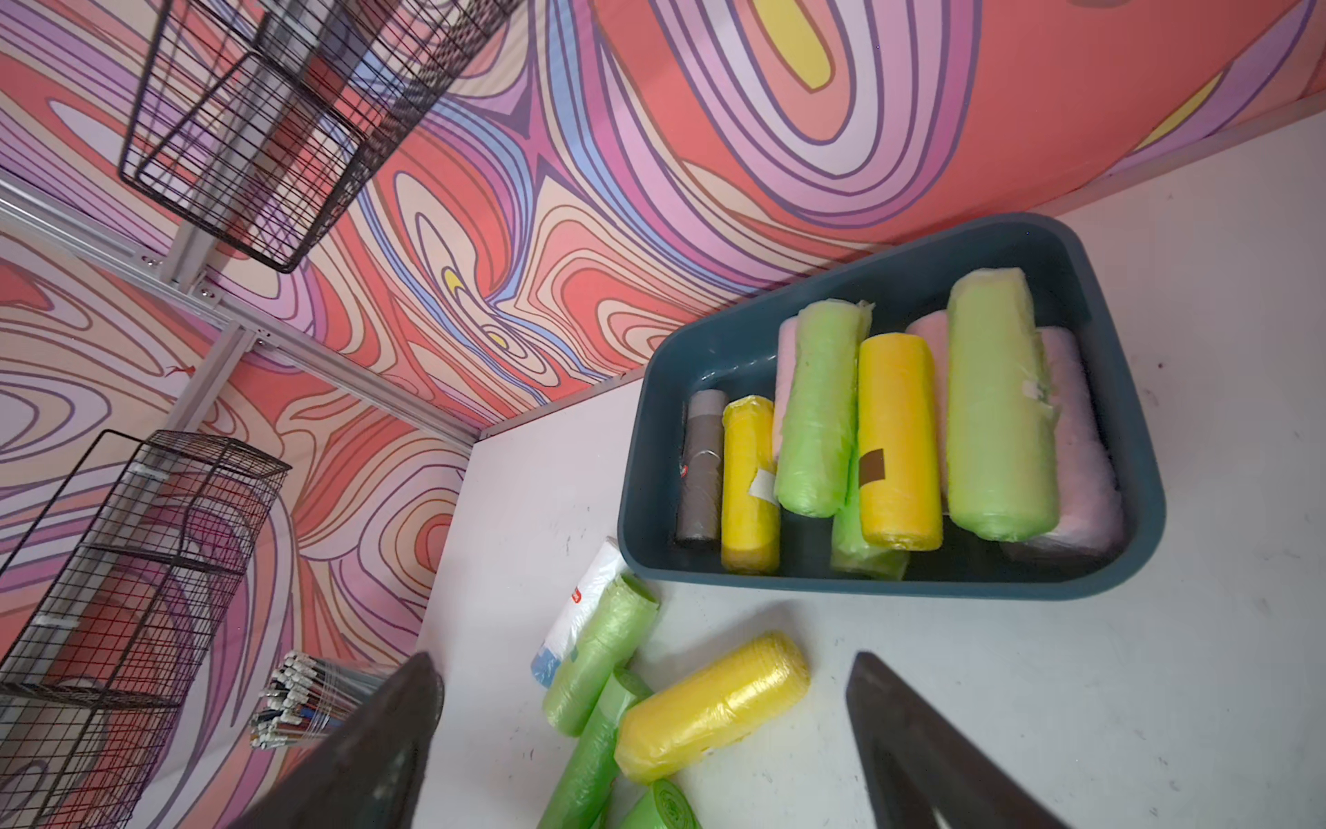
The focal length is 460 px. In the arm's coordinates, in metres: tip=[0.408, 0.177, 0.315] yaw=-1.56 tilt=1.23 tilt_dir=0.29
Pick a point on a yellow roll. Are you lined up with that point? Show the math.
Yellow roll: pixel (895, 384)
Going straight down, the gripper lands at: (945, 767)
Error right in the image ~ 0.055 m (as if seen from straight overhead; perspective puts the point's pixel left of the landing spot)
Error up in the image ~ 0.189 m
Image right, in the arm's axes = (cos(yaw), sin(yaw)) = (cos(-1.56), sin(-1.56)) = (0.011, -1.000)
Image up, in the arm's axes = (-sin(yaw), cos(yaw)) = (1.000, 0.011)
Move = error right * image right + error up * image up = 0.055 * (0.011, -1.000) + 0.189 * (1.000, 0.011) = (0.190, -0.053) m
Target = tip + move = (0.408, 0.177) + (0.190, -0.053) = (0.598, 0.124) m
Distance to move = sqrt(0.190**2 + (-0.053)**2) = 0.197 m
Lined up (within 0.02 m)? 0.197 >= 0.02, so no
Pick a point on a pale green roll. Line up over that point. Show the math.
Pale green roll: pixel (1001, 412)
Going straight down, the gripper lands at: (945, 767)
Error right in the image ~ 0.100 m
Error up in the image ~ 0.146 m
Image right, in the arm's axes = (cos(yaw), sin(yaw)) = (cos(-1.56), sin(-1.56)) = (0.011, -1.000)
Image up, in the arm's axes = (-sin(yaw), cos(yaw)) = (1.000, 0.011)
Move = error right * image right + error up * image up = 0.100 * (0.011, -1.000) + 0.146 * (1.000, 0.011) = (0.147, -0.098) m
Target = tip + move = (0.408, 0.177) + (0.147, -0.098) = (0.555, 0.079) m
Distance to move = sqrt(0.147**2 + (-0.098)**2) = 0.177 m
Already lined up (within 0.02 m)? 0.177 >= 0.02, so no
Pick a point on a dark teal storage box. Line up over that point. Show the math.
Dark teal storage box: pixel (720, 352)
Going straight down, the gripper lands at: (945, 767)
Error right in the image ~ -0.090 m
Error up in the image ~ 0.346 m
Image right, in the arm's axes = (cos(yaw), sin(yaw)) = (cos(-1.56), sin(-1.56)) = (0.011, -1.000)
Image up, in the arm's axes = (-sin(yaw), cos(yaw)) = (1.000, 0.011)
Move = error right * image right + error up * image up = -0.090 * (0.011, -1.000) + 0.346 * (1.000, 0.011) = (0.345, 0.094) m
Target = tip + move = (0.408, 0.177) + (0.345, 0.094) = (0.753, 0.271) m
Distance to move = sqrt(0.345**2 + 0.094**2) = 0.358 m
Already lined up (within 0.02 m)? 0.358 >= 0.02, so no
